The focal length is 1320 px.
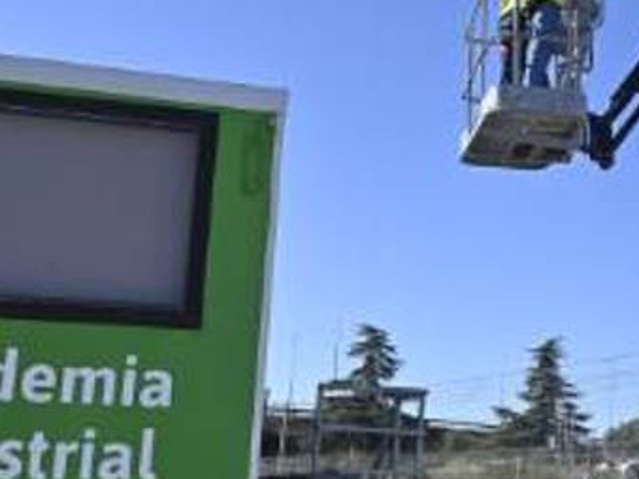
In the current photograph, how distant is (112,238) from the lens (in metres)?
4.38

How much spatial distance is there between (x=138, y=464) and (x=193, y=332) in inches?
17.1

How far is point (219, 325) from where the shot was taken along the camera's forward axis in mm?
4337

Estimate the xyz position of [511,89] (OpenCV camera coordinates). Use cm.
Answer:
(140, -109, 953)

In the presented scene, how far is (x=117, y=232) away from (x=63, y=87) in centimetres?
49

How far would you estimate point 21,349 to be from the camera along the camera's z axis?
420cm

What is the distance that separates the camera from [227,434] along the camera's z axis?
430 cm

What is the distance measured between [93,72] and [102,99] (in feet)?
0.30

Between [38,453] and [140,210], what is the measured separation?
819mm

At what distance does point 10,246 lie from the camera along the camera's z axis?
14.1 feet

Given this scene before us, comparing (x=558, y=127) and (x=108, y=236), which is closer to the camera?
(x=108, y=236)

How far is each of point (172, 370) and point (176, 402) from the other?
10 centimetres

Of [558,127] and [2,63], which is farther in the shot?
[558,127]

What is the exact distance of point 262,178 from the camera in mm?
4467

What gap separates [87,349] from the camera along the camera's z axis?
4249 millimetres

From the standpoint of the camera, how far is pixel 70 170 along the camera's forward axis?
4.38m

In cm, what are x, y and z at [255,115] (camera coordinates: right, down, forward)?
(-21, -42, 451)

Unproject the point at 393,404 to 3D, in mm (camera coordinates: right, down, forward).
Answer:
(557, 1236, 9998)

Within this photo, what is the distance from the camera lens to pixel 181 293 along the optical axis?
4341 millimetres

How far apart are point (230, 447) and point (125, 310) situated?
1.79 feet
